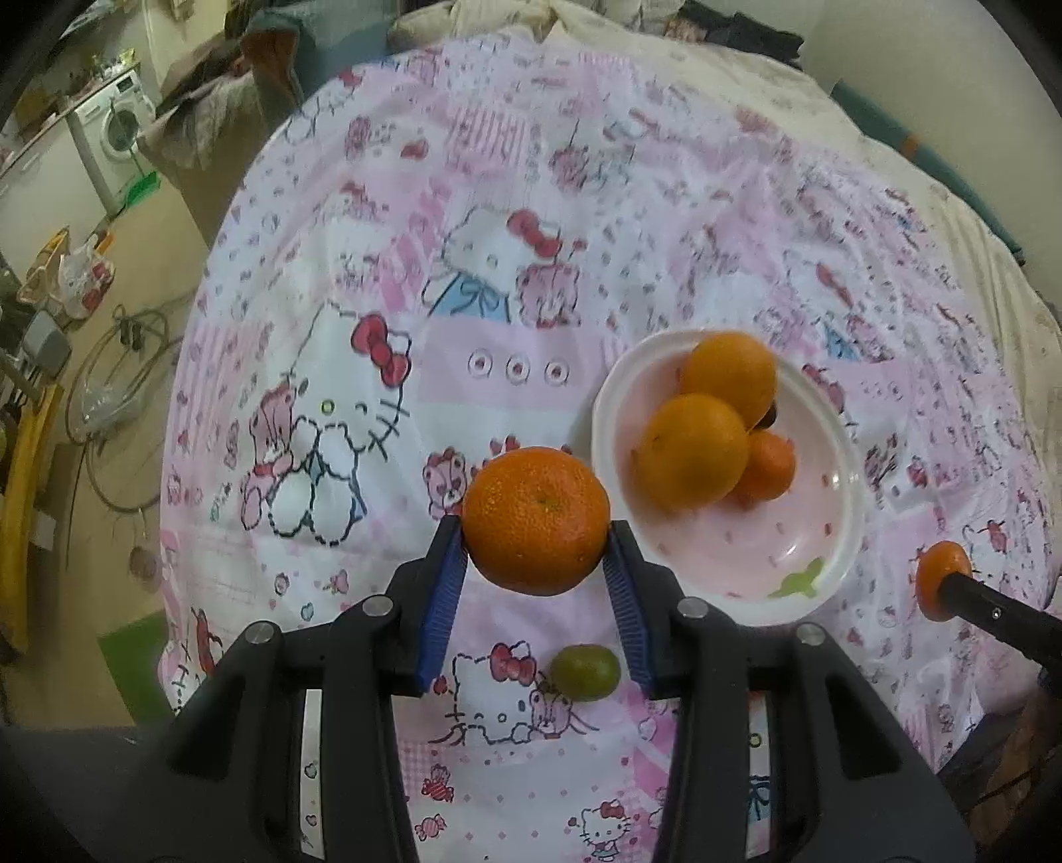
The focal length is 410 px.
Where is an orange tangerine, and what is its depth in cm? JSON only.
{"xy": [536, 522], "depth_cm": 10.4}
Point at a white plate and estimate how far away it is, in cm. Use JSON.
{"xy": [824, 558], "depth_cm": 19.6}
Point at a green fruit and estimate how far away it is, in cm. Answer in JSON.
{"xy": [586, 672], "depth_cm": 15.9}
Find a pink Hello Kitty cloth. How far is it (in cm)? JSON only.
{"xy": [465, 279], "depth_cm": 26.0}
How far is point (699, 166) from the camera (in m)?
0.389
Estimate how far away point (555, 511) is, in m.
0.106
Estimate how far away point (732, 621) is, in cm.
6.9
